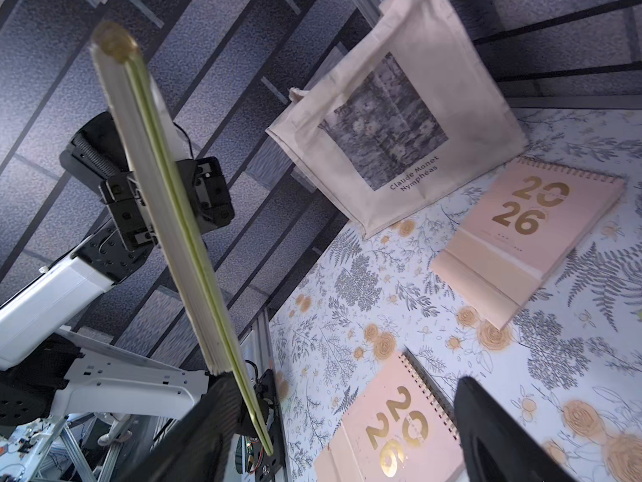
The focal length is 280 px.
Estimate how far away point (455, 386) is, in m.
0.355
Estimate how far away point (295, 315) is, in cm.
70.0
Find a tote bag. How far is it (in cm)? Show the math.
Location: (398, 120)
Edges: (292, 159), (477, 55)
Size in pixels = √((477 - 292)² + (159 - 55)²) = 212 px
Real size ≈ 34.8 cm
Distance = focal length · real size / size in pixels = 280 · 34.8 / 212 = 46.0 cm
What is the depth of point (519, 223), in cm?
39.3
